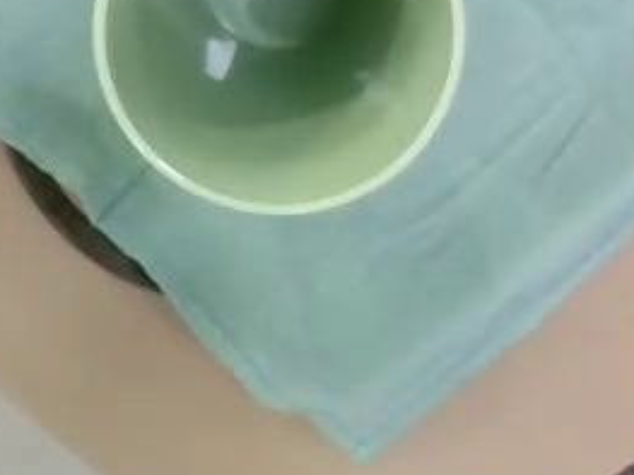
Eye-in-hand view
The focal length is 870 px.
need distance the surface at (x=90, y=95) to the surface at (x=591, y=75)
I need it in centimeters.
21.6 cm
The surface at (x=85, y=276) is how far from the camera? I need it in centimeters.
39.1 cm
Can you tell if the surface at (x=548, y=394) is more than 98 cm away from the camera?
no
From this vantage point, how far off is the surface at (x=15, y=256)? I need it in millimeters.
385 mm
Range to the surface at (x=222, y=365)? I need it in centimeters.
39.5 cm
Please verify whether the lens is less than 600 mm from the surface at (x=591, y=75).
yes
